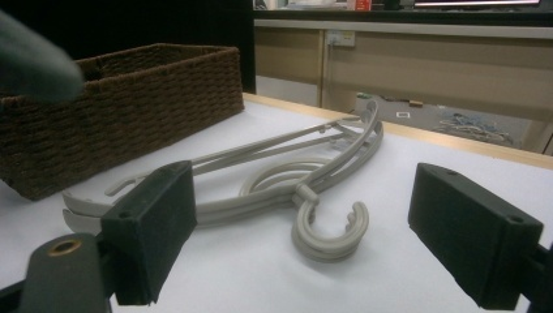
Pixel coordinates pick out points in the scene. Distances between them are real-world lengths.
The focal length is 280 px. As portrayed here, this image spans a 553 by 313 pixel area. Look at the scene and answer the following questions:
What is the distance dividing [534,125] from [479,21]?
0.748 m

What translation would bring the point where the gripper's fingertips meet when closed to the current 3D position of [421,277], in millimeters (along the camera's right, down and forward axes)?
(112, 94, 122)

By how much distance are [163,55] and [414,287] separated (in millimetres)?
651

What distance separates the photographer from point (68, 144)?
35.6 cm

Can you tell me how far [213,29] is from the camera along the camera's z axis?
3.653 feet

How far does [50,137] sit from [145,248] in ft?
1.211

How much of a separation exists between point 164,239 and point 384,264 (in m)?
0.225

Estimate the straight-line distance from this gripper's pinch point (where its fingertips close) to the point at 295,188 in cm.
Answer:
20.0

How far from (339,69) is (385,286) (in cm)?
164.7

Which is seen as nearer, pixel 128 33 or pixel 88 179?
pixel 88 179

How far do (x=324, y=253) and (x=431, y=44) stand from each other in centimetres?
149.9

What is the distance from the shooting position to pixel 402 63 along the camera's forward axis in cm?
151.1

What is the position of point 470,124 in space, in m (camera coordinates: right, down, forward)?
(1.381, -0.227, 2.003)

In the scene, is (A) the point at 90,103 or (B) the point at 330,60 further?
(B) the point at 330,60

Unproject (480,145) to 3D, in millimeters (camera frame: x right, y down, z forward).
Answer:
(346, -19, 475)

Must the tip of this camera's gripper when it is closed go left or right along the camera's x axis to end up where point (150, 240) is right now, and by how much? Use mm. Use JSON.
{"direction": "left", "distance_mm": 39}

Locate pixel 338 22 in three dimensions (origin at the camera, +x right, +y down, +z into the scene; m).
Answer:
(0.342, -0.733, 1.549)

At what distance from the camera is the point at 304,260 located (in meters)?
0.255

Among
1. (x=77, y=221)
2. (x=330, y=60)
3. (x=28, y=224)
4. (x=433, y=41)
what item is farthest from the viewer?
(x=330, y=60)

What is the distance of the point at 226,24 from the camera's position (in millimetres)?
1159

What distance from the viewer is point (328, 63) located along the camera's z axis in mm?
1741

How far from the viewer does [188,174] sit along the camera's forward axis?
9.2cm

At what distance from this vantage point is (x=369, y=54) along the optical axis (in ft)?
5.195

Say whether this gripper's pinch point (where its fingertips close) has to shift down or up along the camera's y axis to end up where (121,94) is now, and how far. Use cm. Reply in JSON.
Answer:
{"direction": "up", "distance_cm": 9.2}

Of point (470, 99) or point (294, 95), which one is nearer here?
point (470, 99)

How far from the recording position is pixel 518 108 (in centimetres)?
133.7

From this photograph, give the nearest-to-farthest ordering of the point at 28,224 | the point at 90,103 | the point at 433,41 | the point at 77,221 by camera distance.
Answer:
the point at 77,221 → the point at 28,224 → the point at 90,103 → the point at 433,41
